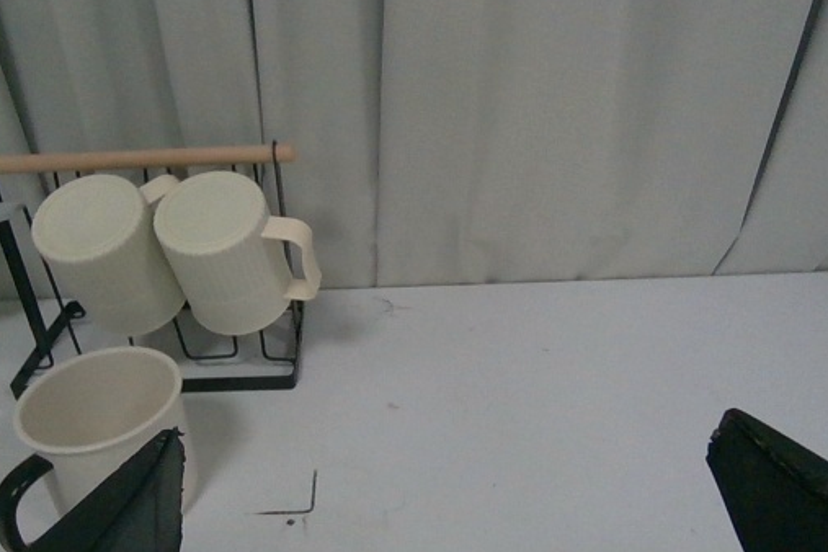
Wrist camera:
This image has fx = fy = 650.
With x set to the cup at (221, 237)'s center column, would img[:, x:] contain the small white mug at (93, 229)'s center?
No.
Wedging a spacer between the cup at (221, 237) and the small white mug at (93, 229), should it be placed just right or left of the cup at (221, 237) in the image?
Left.
